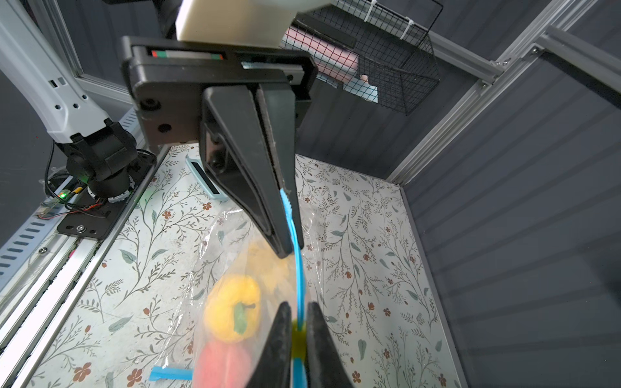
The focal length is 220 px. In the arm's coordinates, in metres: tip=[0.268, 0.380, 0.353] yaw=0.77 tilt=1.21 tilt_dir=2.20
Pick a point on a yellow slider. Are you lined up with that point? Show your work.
Yellow slider: pixel (298, 335)
Going straight down, the gripper lands at: (222, 369)
Gap right in the picture: about -0.005 m, after correcting for the viewing angle (in raw pixels, the point is right of the landing spot)
Gap up in the picture: about -0.009 m, after correcting for the viewing angle (in raw pixels, the point is above the landing spot)
Picture right, in the arm's axes = (cos(yaw), sin(yaw)) = (cos(0.77), sin(0.77)) = (0.718, 0.696)
Picture up, in the arm's axes = (-sin(yaw), cos(yaw)) = (-0.696, 0.718)
Move = gap right * picture right + gap up * picture up = -0.005 * (0.718, 0.696) + (-0.009) * (-0.696, 0.718) = (0.003, -0.010) m
New position = tip + move = (0.268, 0.380) + (0.003, -0.010) = (0.271, 0.370) m
Distance to move = sqrt(0.003^2 + (-0.010)^2) = 0.010 m
Lined up (within 0.02 m)? 0.010 < 0.02, so yes
